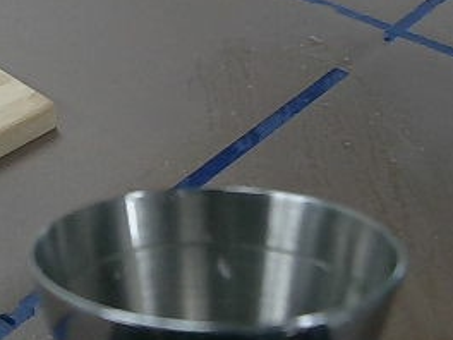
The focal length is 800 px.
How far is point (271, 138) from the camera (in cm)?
44.7
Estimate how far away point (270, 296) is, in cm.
14.0
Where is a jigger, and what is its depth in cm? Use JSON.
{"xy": [167, 280], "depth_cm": 14.2}
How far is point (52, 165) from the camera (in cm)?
42.5
